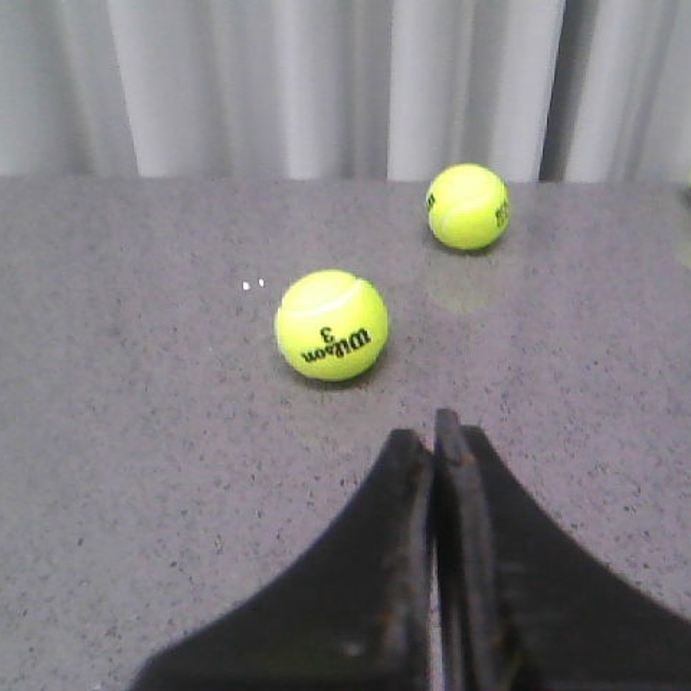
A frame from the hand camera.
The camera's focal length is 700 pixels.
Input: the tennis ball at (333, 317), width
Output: 0.066 metres
